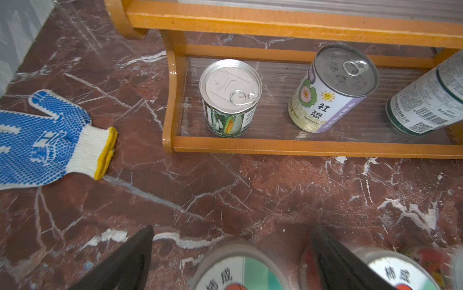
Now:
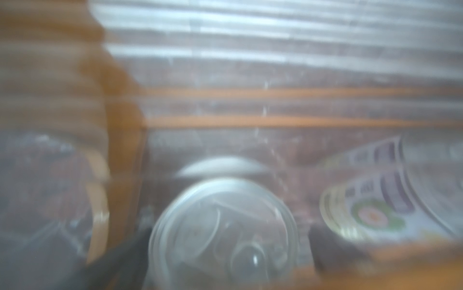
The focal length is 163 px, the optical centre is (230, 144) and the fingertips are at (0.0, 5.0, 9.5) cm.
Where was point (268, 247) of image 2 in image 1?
[246, 90]
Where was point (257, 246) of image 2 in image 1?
[241, 89]
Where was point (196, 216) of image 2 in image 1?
[217, 75]
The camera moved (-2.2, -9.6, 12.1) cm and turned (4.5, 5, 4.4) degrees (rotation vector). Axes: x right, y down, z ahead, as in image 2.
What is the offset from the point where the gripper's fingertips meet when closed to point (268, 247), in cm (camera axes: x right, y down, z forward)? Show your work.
Same point in image 1: (246, 90)
Lens distortion: small, but non-square pixels can throw off triangulation
Estimated depth ≈ 8.4 cm
Right of the camera ≈ 2.0 cm
Down from the camera ≈ 5.0 cm
Offset = (right, down, depth) − fingertips = (2.0, 5.0, 8.4) − (0.0, 5.0, 9.5) = (2.0, 0.0, -1.1) cm
Would the fingertips close on that exact spot? yes
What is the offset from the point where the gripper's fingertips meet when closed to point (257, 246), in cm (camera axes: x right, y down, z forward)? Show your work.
Same point in image 1: (241, 89)
Lens distortion: small, but non-square pixels can throw off triangulation
Estimated depth ≈ 8.3 cm
Right of the camera ≈ 1.4 cm
Down from the camera ≈ 4.9 cm
Offset = (right, down, depth) − fingertips = (1.4, 4.9, 8.3) − (0.0, 5.0, 9.5) = (1.4, -0.1, -1.2) cm
Would the fingertips close on that exact spot? yes
